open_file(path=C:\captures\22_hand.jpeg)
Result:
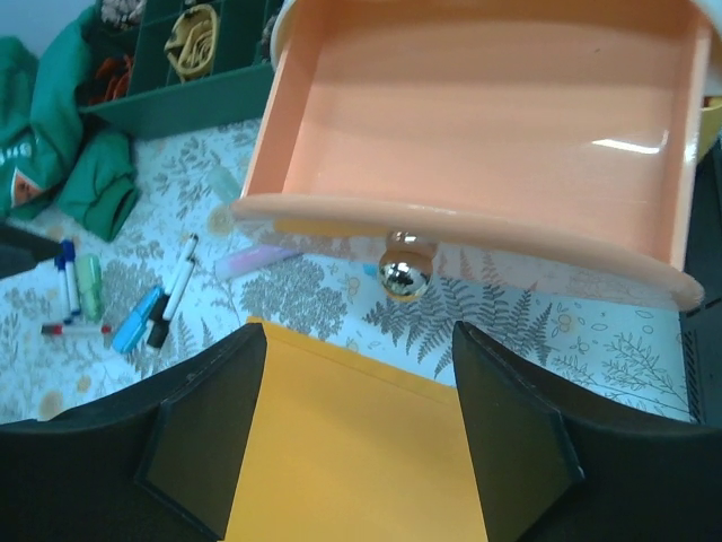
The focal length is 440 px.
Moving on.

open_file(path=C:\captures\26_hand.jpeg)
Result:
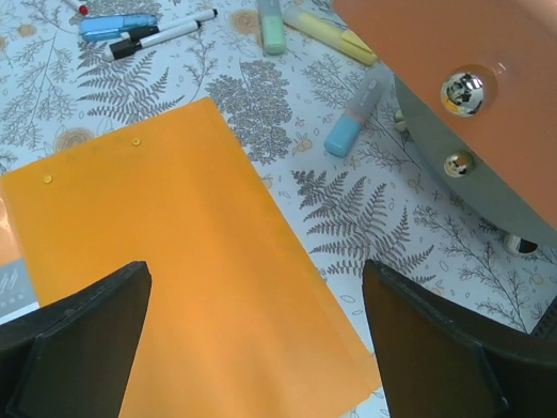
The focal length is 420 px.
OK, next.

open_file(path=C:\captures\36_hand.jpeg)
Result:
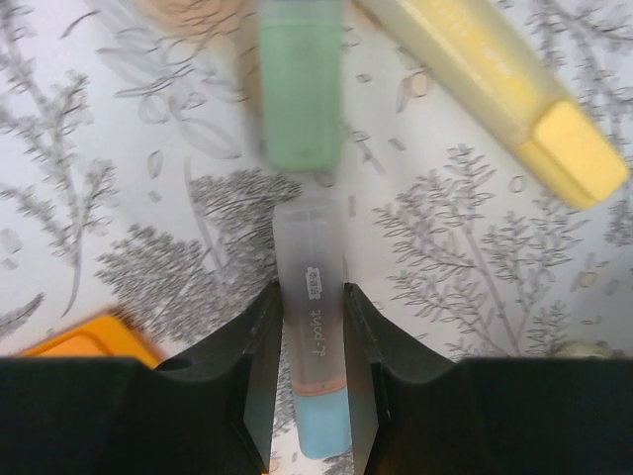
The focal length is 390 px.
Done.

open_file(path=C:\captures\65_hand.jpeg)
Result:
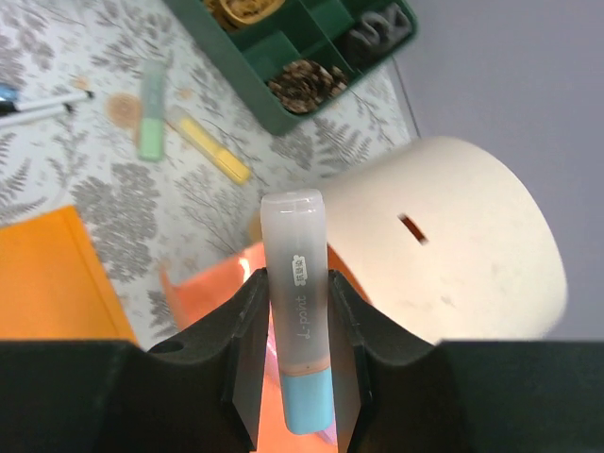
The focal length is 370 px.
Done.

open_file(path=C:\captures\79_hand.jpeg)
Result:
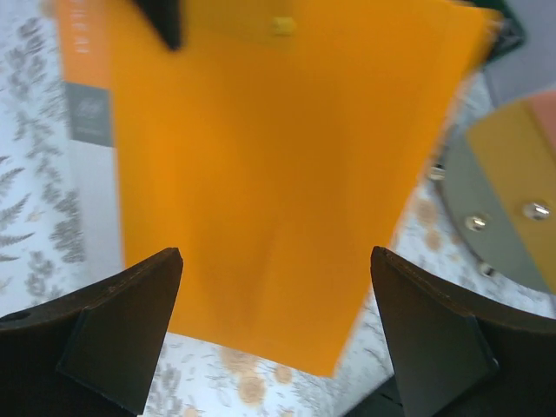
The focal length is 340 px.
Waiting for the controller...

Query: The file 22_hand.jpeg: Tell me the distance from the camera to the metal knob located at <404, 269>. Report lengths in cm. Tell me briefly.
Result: Approximately 17.7cm.
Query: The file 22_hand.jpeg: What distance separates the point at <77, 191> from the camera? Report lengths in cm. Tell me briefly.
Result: About 53.6cm from the camera.
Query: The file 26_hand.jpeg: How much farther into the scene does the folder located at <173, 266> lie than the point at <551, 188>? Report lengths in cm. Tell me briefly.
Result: Estimated 15.7cm.
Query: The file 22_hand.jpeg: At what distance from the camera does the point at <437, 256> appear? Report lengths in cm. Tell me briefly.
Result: Somewhere near 17.2cm.
